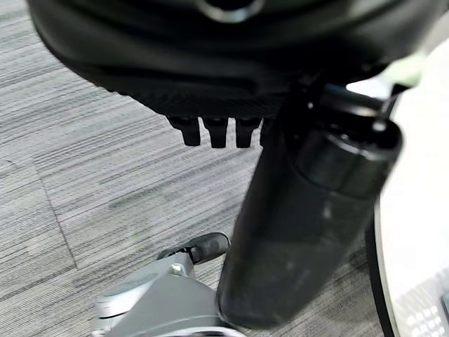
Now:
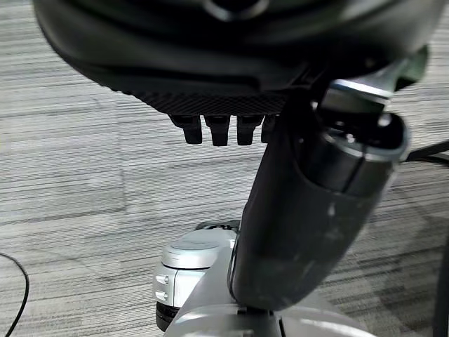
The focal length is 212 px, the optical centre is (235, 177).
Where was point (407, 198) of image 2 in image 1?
hidden
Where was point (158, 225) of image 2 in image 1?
[115, 270]
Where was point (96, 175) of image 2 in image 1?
[34, 240]
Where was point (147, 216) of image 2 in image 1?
[102, 265]
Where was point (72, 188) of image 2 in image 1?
[13, 261]
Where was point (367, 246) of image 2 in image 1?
hidden
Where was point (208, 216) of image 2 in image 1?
[166, 243]
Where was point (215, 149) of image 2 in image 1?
[153, 174]
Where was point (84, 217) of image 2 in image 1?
[35, 288]
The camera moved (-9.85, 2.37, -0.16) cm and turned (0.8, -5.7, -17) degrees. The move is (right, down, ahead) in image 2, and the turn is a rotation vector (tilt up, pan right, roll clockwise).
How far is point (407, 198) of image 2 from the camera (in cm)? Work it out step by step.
Same point in image 1: hidden, so can't triangulate
Depth ≈ 64.5 cm
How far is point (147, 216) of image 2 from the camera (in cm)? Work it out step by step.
Same point in image 1: (102, 265)
Lens distortion: small
Corrected for the turn = (102, 265) rotated by (-0.8, 5.7, 17) degrees = (110, 226)
Parallax in x = 110 - 147 = -37 px
Pixels from centre = 110 - 235 = -125 px
Depth = (focal length * move right - pixels from centre * move ahead) / parallax = (212 * (-9.85) - (-125) * (-0.16)) / (-37) = (-2088.2 - 20) / (-37) = -2108.2 / (-37) = 57.0 cm
